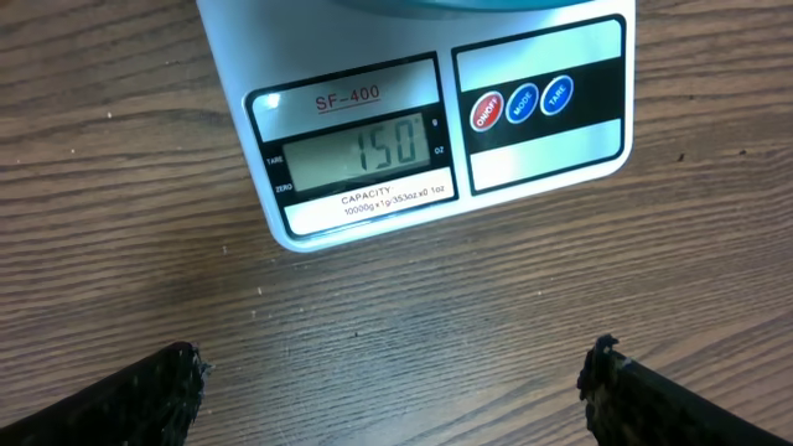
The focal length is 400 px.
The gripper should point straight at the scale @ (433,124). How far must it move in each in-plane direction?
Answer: Right 1.4 cm / up 3.9 cm.
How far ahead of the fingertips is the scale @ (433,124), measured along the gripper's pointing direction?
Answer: About 8.1 cm.
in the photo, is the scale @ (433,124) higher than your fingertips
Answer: Yes.
